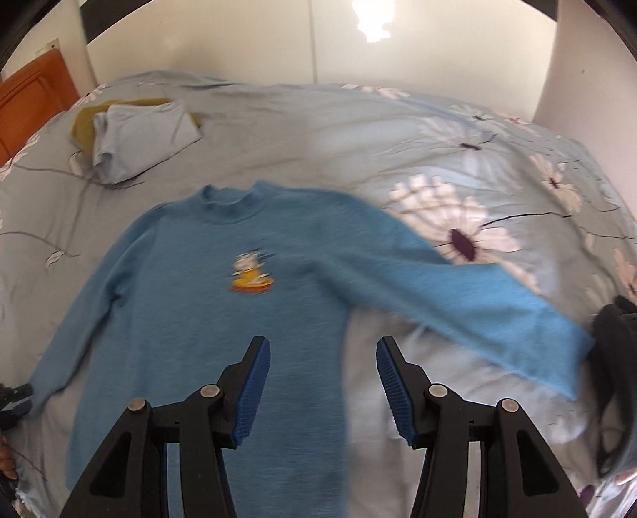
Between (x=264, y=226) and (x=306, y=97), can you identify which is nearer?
(x=264, y=226)

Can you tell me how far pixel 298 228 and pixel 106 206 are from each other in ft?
1.53

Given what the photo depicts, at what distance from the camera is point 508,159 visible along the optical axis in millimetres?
403

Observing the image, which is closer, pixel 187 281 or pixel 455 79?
pixel 187 281

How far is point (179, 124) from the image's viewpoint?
0.50 meters

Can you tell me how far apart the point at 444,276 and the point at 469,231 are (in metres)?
0.12

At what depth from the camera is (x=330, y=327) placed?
0.751ft

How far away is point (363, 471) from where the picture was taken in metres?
0.15

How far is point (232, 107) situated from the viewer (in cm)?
56.7

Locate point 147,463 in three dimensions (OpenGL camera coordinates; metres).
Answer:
(-0.047, -0.054, -0.041)

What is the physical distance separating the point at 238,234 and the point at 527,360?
1.173 feet

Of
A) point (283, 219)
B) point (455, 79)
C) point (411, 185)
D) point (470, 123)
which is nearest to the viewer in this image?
point (283, 219)

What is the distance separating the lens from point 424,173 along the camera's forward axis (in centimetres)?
37.1

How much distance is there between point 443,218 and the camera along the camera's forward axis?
1.038ft

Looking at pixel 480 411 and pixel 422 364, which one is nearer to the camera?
pixel 480 411

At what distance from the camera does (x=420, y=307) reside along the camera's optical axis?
227mm

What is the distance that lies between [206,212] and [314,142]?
23.6 centimetres

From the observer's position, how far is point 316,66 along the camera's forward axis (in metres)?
0.81

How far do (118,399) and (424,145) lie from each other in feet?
1.98

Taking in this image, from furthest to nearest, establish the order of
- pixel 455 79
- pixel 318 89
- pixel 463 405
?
pixel 455 79
pixel 318 89
pixel 463 405

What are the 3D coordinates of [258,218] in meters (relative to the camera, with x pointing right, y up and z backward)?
(-0.075, 0.051, -0.313)

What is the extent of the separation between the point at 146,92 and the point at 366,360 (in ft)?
2.94

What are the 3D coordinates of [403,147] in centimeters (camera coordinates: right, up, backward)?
(15.1, 20.3, -41.6)
